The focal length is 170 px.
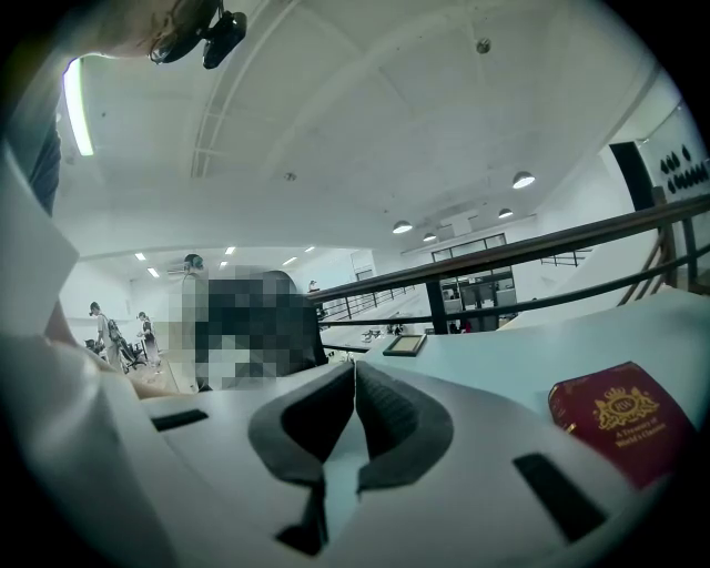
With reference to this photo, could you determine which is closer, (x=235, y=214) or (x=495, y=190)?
(x=235, y=214)

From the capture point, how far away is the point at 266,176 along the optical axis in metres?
2.48

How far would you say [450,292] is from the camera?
17.057 feet

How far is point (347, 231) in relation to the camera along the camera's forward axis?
3.86 m

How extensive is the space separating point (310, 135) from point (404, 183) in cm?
232.6

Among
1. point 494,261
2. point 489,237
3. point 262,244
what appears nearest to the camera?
point 494,261

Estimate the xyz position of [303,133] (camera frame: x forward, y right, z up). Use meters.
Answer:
(1.973, -0.781, 2.230)

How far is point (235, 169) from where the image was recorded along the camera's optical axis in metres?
2.09

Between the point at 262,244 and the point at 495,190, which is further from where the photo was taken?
the point at 495,190

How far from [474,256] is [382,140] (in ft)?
9.77

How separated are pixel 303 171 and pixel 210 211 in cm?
170.9

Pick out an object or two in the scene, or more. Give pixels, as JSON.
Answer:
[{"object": "red book", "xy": [617, 416]}]

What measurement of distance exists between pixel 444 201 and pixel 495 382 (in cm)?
521.9

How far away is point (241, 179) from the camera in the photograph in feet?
7.35

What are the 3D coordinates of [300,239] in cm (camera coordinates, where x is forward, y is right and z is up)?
(311.9, -107.6, 83.6)

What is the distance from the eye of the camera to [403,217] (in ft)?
15.57

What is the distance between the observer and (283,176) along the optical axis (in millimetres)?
2593

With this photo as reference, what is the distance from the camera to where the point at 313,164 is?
2.56 metres
